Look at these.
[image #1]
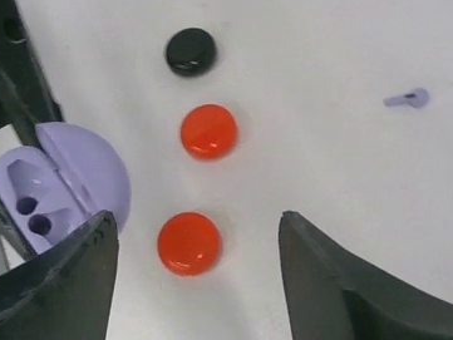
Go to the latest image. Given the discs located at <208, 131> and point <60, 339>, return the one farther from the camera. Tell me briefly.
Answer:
the discs located at <208, 131>
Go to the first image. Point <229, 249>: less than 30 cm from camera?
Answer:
No
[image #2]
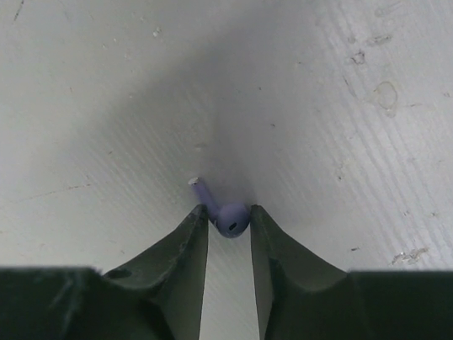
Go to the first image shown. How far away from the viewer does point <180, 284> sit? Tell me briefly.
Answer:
It's 37.6 cm away.
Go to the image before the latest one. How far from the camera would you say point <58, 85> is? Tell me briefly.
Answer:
Somewhere near 47.4 cm.
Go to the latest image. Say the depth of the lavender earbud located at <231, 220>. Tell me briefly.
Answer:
I'd say 14.8 cm.
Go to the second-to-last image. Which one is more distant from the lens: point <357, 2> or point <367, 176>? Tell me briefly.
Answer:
Point <357, 2>, by depth.
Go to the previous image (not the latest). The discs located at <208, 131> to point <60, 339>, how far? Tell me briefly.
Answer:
About 32.1 cm apart.
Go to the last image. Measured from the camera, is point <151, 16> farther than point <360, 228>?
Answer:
No
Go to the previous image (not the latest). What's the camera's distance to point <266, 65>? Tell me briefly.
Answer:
44.3 cm.
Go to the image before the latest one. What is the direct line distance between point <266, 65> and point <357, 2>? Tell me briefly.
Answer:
Approximately 10.6 cm.
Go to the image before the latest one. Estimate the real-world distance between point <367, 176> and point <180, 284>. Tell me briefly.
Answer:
Best guess: 16.7 cm.
